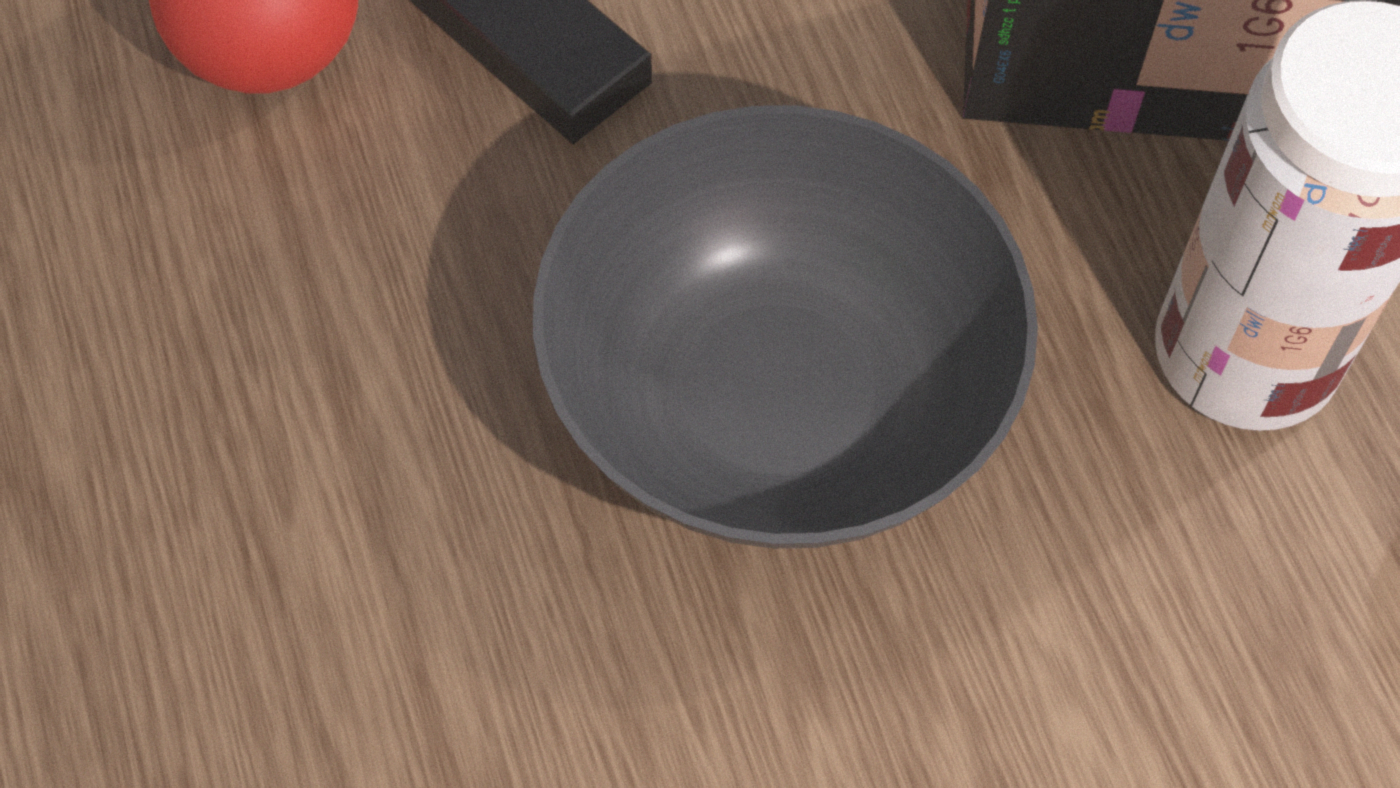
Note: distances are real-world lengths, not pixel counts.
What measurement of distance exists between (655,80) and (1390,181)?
0.273m

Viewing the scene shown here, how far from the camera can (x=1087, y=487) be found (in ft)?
2.240

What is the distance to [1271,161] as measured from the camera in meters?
0.584

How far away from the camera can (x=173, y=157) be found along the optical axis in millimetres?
734

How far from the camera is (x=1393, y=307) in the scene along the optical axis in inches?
28.15

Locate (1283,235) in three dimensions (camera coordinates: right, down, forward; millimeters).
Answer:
(158, -43, 597)

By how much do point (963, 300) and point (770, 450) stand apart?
76 mm

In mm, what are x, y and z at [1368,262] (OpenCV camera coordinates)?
(182, -36, 598)

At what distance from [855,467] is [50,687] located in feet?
0.818

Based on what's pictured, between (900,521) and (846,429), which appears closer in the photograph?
(900,521)

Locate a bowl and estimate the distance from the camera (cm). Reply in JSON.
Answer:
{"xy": [784, 326], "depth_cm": 70.3}

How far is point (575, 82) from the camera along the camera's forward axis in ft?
2.389

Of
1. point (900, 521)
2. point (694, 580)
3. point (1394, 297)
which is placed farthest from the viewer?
point (1394, 297)

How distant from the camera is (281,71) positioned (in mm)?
714

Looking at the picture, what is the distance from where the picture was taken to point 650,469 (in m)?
0.665

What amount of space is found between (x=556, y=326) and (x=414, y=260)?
0.259ft

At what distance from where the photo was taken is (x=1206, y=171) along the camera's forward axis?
73.8 centimetres
